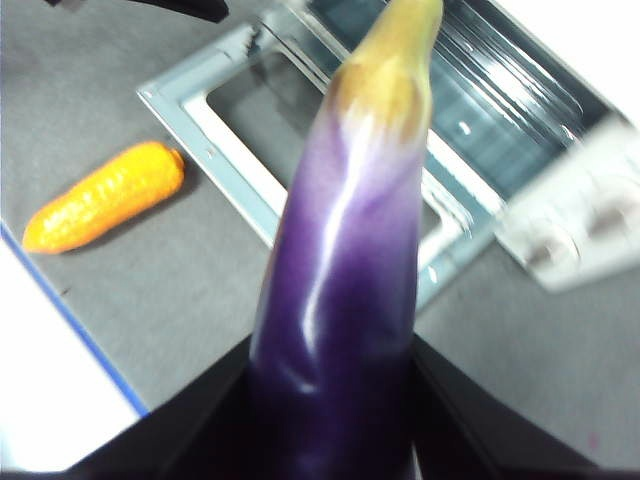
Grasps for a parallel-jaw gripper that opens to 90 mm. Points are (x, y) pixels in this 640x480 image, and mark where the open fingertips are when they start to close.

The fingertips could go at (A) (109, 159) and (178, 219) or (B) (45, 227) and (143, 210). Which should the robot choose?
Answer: A

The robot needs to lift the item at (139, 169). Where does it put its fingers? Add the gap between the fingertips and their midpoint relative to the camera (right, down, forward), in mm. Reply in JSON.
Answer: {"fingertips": [[98, 166], [139, 239]], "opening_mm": 78, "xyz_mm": [-178, -31, 385]}

